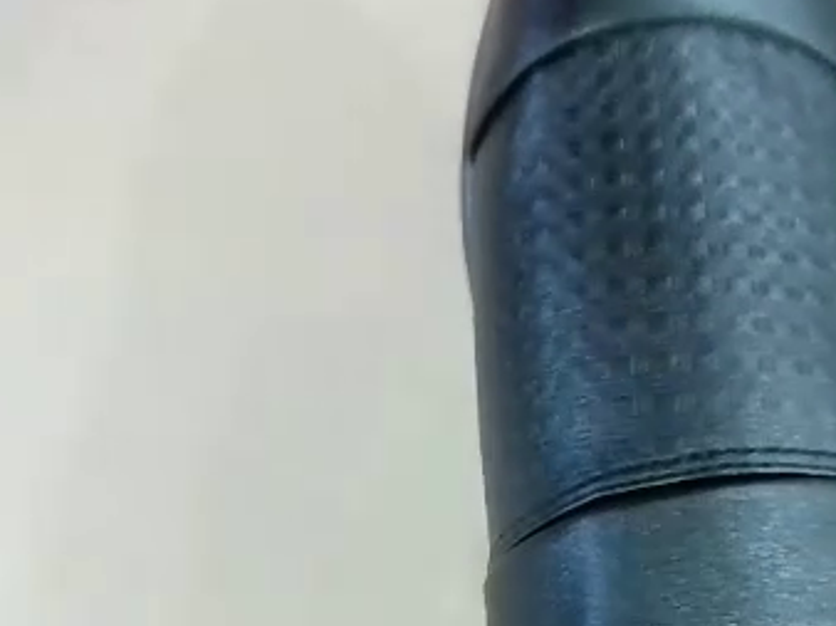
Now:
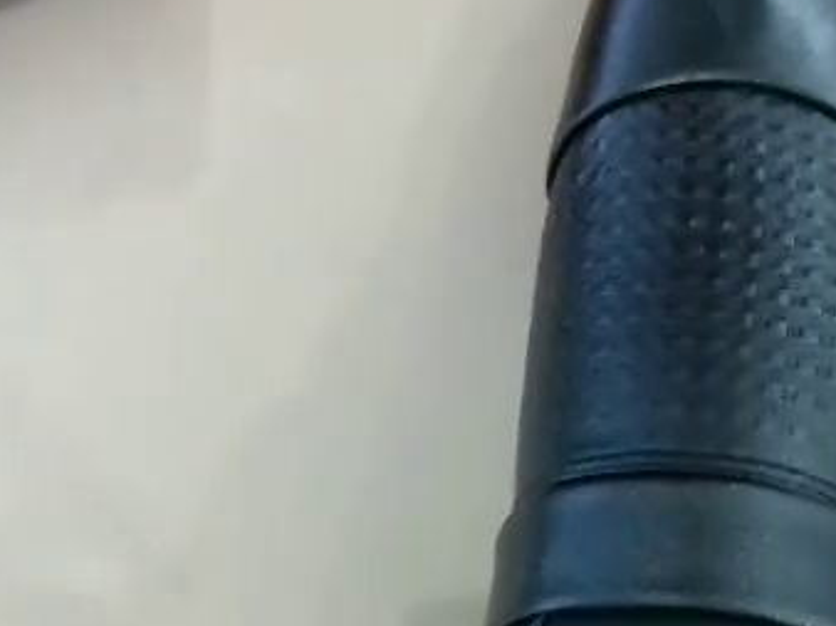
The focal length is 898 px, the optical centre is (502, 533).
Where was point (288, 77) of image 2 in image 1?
out of view
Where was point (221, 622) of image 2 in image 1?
out of view
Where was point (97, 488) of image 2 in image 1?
out of view
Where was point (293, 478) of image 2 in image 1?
out of view
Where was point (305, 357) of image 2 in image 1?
out of view
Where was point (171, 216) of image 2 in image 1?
out of view
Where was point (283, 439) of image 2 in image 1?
out of view
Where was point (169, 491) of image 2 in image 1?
out of view
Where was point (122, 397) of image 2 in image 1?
out of view
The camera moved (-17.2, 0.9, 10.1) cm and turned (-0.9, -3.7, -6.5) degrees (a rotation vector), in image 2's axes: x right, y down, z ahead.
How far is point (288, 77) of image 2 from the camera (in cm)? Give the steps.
Match in image 1: out of view, so can't triangulate
Depth by eye ≈ 20.2 cm
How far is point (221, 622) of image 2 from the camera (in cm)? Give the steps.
Match in image 1: out of view, so can't triangulate
Depth by eye ≈ 24.3 cm
